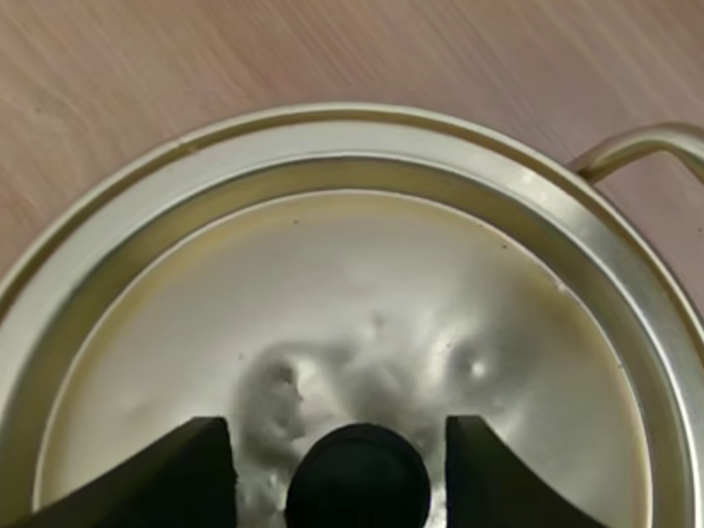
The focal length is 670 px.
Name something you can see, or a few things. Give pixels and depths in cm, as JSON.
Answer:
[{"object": "black knob", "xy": [358, 501], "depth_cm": 11.8}, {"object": "lid", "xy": [365, 280], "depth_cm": 15.3}]

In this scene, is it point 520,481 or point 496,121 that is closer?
point 520,481

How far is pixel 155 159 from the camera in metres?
0.15

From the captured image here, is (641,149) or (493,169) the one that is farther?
(641,149)

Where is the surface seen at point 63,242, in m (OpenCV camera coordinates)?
(-0.063, -0.005, 0.150)

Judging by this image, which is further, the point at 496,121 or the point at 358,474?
the point at 496,121

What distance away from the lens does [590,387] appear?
0.15 metres

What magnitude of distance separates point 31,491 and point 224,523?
2.07 inches

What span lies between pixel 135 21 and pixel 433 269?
157 millimetres

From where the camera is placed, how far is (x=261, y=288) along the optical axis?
0.508 ft

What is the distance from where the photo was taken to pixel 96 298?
0.497 ft

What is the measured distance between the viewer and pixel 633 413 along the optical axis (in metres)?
0.15

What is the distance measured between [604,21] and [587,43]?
0.48 inches

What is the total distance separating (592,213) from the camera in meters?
0.15

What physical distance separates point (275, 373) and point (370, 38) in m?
0.14

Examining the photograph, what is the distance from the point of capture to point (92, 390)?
15.2cm

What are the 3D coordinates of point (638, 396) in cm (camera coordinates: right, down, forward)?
(6.6, 3.1, 14.8)

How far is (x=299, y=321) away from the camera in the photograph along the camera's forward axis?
15.1 centimetres
